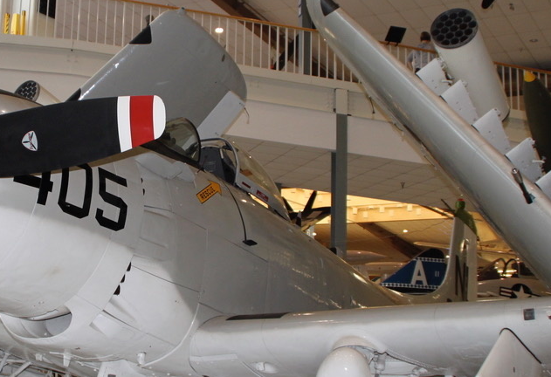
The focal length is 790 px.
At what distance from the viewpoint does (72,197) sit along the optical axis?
160 inches

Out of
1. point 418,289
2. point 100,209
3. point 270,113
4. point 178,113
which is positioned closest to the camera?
point 100,209

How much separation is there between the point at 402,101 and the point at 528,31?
16.9m

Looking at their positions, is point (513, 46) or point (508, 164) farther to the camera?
point (513, 46)

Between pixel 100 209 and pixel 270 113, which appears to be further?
pixel 270 113

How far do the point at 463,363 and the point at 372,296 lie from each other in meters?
2.37

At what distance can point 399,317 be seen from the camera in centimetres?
446

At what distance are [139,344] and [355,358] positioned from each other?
4.20ft

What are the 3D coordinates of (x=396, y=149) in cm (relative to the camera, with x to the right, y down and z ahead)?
(208, -66, 1400)

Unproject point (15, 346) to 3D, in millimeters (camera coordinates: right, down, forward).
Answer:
(-1752, 1062, 5098)

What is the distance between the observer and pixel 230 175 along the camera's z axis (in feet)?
18.1

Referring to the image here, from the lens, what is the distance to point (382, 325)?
446 centimetres

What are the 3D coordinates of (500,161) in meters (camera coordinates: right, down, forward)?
(1.32, -0.15, 4.85)

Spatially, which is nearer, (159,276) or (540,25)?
(159,276)

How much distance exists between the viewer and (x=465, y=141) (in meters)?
4.96

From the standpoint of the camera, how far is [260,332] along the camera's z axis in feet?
15.1

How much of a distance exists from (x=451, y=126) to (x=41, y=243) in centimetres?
260

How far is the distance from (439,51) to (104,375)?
10.0 feet

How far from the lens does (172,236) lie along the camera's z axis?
4.64 m

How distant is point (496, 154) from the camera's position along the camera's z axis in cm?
487

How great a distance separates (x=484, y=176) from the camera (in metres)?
4.97

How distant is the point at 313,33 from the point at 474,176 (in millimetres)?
10631

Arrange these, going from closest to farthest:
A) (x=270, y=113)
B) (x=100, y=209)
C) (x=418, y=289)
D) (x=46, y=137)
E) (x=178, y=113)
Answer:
(x=46, y=137)
(x=100, y=209)
(x=178, y=113)
(x=418, y=289)
(x=270, y=113)
